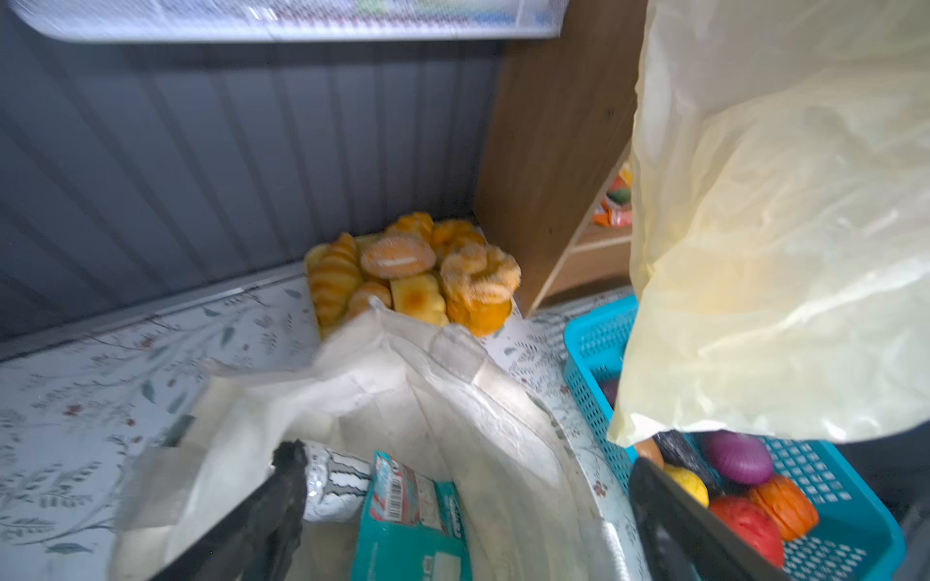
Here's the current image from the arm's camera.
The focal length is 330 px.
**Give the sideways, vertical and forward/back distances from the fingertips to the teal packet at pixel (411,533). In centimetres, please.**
4.9 cm left / 25.0 cm down / 12.3 cm forward.

